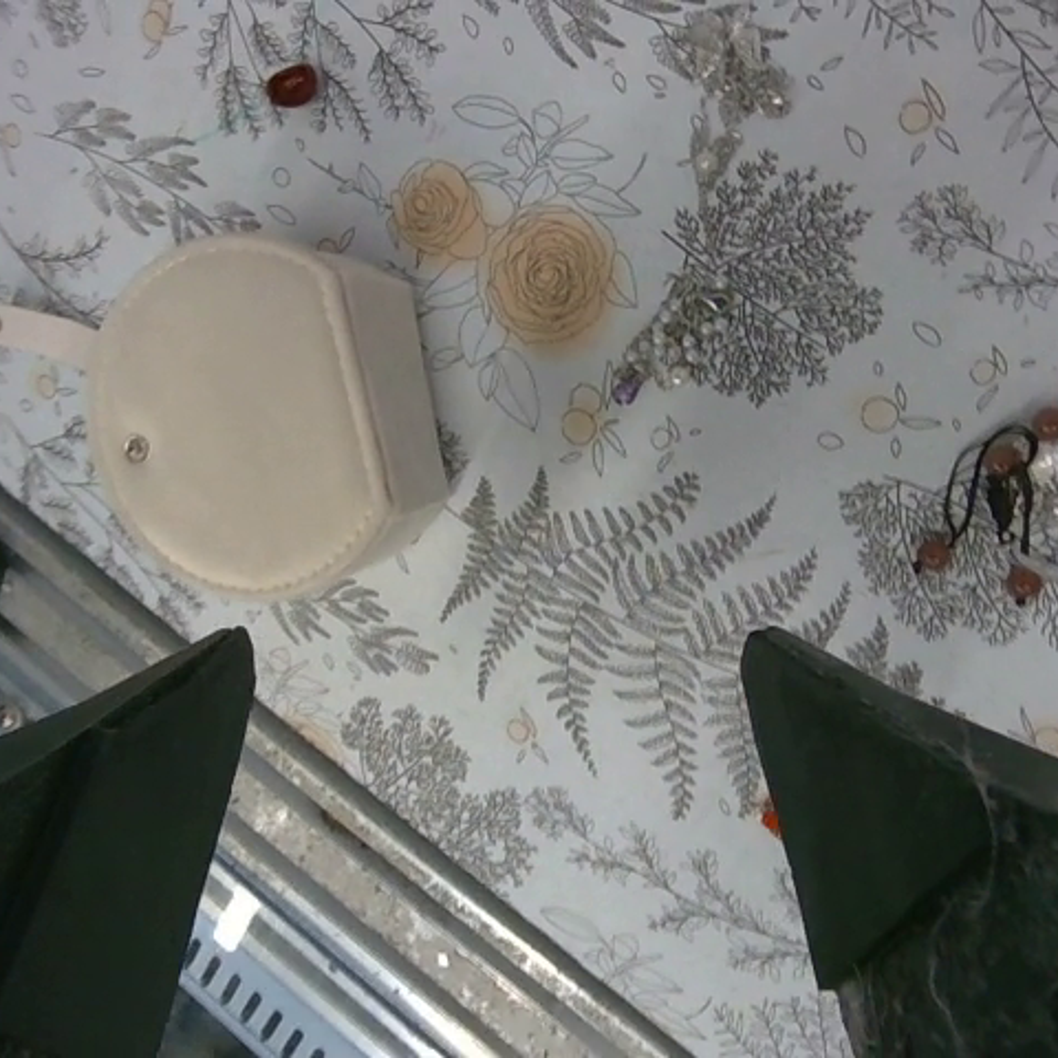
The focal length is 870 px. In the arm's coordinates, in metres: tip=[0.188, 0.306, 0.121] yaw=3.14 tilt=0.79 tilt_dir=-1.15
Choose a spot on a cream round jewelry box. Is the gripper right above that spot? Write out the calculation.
Cream round jewelry box: at (263, 428)
Going straight down, the gripper lands at: (652, 541)
Offset right in the image ~ -0.092 m
Offset up in the image ~ 0.035 m
Image right, in the arm's axes = (cos(yaw), sin(yaw)) = (cos(3.14), sin(3.14)) = (-1.000, 0.002)
Image up, in the arm's axes = (-sin(yaw), cos(yaw)) = (-0.002, -1.000)
Move = offset right * image right + offset up * image up = -0.092 * (-1.000, 0.002) + 0.035 * (-0.002, -1.000) = (0.092, -0.035) m
New position = tip + move = (0.188, 0.306) + (0.092, -0.035) = (0.280, 0.271) m
Distance to move = sqrt(0.092**2 + (-0.035)**2) = 0.098 m
Lined up (within 0.02 m)? 0.098 >= 0.02, so no
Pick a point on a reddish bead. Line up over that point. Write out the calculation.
Reddish bead: at (292, 87)
Going straight down, the gripper lands at: (652, 541)
Offset right in the image ~ -0.109 m
Offset up in the image ~ 0.135 m
Image right, in the arm's axes = (cos(yaw), sin(yaw)) = (cos(3.14), sin(3.14)) = (-1.000, 0.002)
Image up, in the arm's axes = (-sin(yaw), cos(yaw)) = (-0.002, -1.000)
Move = offset right * image right + offset up * image up = -0.109 * (-1.000, 0.002) + 0.135 * (-0.002, -1.000) = (0.109, -0.135) m
New position = tip + move = (0.188, 0.306) + (0.109, -0.135) = (0.297, 0.171) m
Distance to move = sqrt(0.109**2 + (-0.135)**2) = 0.174 m
Lined up to begin with (within 0.02 m)? 0.174 >= 0.02, so no
